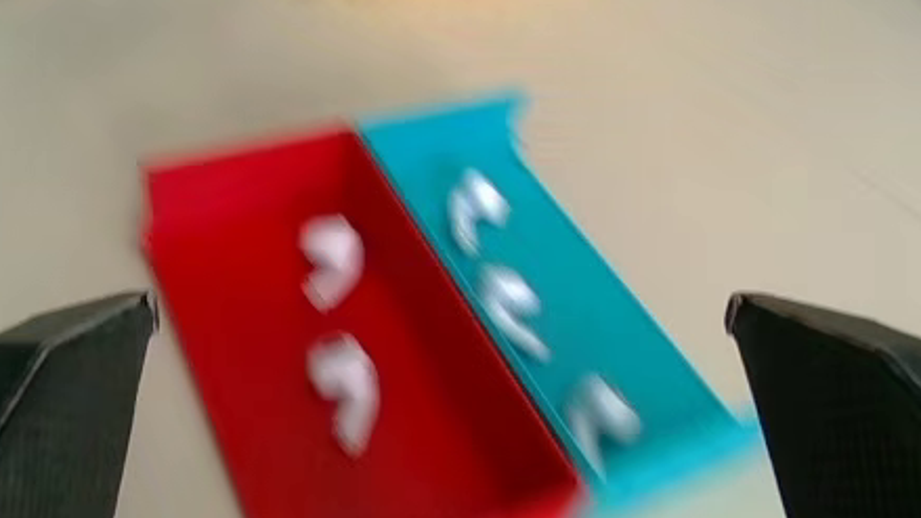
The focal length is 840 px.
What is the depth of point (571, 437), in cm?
21.4
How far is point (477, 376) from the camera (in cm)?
23.8
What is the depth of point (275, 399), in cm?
24.3
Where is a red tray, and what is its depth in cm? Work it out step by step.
Position in the image: (462, 485)
Endpoints: (213, 418), (468, 314)
Size in pixels = sqrt((468 - 213)**2 + (418 - 314)**2) = 275 px
Physical size ~ 7.9 cm
Distance from the camera = focal length * physical size / size in pixels = 840 * 7.9 / 275 = 24.1 cm
